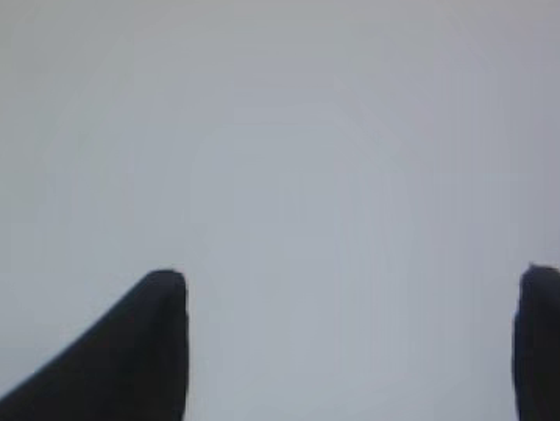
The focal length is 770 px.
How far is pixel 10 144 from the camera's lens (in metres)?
0.50

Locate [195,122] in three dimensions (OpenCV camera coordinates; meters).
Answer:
(-0.052, -0.054, 0.473)

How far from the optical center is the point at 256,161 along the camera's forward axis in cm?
45.1

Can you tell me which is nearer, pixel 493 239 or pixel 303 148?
pixel 493 239

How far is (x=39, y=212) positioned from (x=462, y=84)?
0.26m

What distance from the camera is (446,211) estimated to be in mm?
409

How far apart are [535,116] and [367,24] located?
12.2 centimetres

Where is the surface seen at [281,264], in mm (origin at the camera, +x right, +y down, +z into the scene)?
(1, 29, 422)

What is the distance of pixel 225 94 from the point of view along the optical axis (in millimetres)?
476

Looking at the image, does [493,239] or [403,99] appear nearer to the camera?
[493,239]

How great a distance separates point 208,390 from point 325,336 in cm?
6.5

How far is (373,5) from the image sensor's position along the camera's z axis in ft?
1.56

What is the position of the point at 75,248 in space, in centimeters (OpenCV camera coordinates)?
(-11.7, 2.1, 45.9)

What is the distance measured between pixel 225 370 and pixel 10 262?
0.15 m

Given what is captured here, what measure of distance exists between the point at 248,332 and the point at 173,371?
30.0 cm

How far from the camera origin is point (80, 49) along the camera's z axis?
0.52 metres

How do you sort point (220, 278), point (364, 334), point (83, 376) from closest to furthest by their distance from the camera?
point (83, 376) < point (364, 334) < point (220, 278)

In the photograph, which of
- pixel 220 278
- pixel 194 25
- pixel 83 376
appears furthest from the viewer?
pixel 194 25

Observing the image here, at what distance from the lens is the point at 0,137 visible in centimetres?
50.6

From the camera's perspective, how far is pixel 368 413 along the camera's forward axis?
38.0 cm

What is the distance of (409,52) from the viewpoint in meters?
0.45

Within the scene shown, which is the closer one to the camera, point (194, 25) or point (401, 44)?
point (401, 44)

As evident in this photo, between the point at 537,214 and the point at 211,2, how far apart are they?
0.26 m
